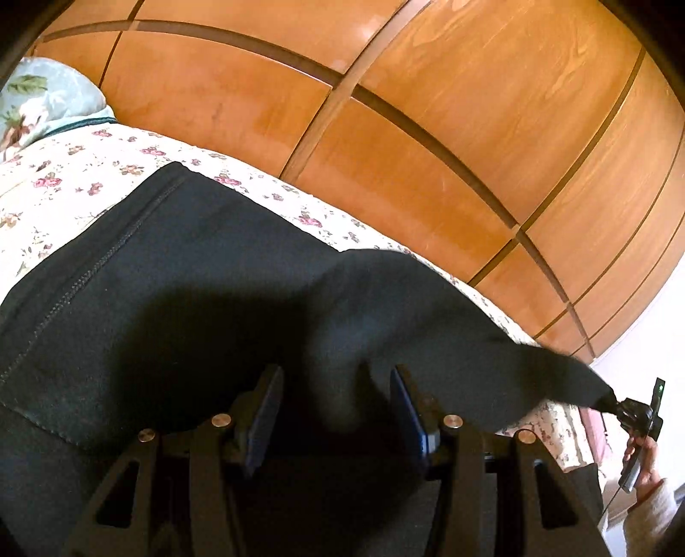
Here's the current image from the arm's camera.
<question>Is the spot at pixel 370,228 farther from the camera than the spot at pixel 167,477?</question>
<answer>yes</answer>
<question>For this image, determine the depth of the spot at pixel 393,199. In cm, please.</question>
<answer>I'd estimate 36.2cm.</answer>
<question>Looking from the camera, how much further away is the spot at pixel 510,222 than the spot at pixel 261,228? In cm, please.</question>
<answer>Just about 20.4cm.</answer>
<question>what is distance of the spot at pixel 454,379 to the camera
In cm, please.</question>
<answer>18.3cm or so.</answer>
